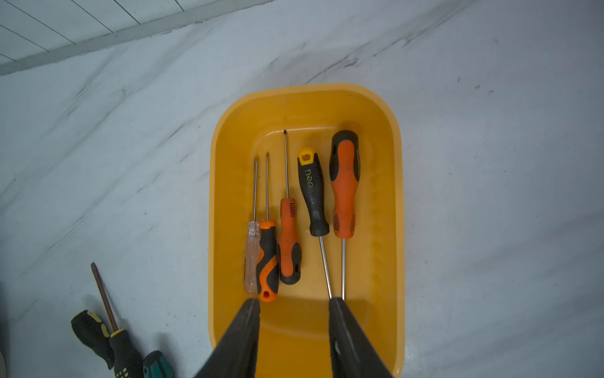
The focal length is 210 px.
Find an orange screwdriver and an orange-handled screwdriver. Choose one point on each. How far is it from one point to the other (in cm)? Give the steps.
Orange screwdriver: at (344, 160), depth ≈ 20.5 cm
Orange-handled screwdriver: at (267, 268), depth ≈ 22.0 cm
Gap across the image ≈ 12.8 cm
Depth gap = 22.0 - 20.5 = 1.5 cm
Total distance = sqrt(gap across the image^2 + depth gap^2) = sqrt(12.8^2 + 1.5^2) = 12.9 cm
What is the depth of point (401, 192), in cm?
16.3
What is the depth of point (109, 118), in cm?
30.5
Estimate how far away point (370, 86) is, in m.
0.233
